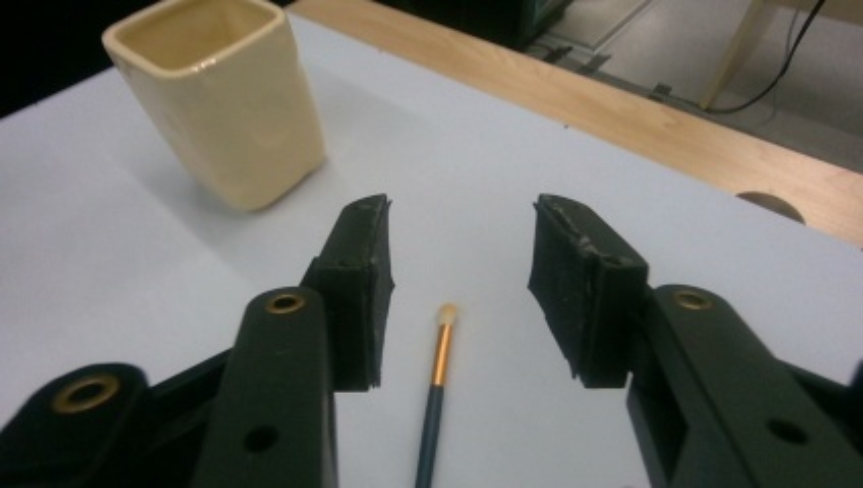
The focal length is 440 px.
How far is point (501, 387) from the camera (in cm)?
22.7
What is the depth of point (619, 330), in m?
0.079
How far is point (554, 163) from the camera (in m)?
0.326
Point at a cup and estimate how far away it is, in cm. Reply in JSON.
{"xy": [216, 96], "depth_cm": 23.3}
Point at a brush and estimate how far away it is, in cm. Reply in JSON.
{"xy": [436, 405], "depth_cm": 21.8}
